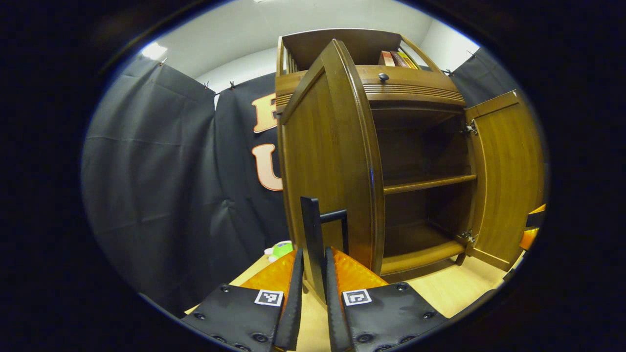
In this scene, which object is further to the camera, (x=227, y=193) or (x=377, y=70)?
(x=227, y=193)

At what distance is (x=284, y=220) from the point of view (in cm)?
94.4

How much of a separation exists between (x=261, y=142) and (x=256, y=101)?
1.165 ft

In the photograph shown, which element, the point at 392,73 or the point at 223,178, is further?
the point at 223,178

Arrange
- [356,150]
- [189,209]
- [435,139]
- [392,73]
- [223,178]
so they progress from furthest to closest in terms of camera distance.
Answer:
[223,178] → [189,209] → [435,139] → [392,73] → [356,150]

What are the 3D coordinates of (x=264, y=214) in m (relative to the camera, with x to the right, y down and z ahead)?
(-0.322, 0.274, 0.981)

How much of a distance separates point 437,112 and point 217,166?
1173mm

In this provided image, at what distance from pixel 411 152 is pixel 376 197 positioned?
681 millimetres

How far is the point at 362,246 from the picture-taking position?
0.130m

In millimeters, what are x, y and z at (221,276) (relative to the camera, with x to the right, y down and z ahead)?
(-573, 700, 667)

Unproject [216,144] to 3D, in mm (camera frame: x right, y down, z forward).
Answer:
(-666, -263, 920)

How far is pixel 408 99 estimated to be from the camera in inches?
11.89

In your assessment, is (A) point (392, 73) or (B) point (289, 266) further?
(A) point (392, 73)

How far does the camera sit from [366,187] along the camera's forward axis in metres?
0.126

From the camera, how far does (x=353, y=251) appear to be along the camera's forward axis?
137 millimetres

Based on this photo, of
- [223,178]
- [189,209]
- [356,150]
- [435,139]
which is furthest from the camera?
[223,178]

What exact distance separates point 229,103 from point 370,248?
1.321 m

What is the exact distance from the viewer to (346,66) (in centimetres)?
11.9

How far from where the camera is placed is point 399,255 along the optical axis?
438 mm

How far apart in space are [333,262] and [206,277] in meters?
1.007

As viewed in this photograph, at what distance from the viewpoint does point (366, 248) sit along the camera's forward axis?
0.127m

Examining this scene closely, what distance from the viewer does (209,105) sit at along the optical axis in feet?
2.886

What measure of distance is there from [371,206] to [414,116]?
448 millimetres
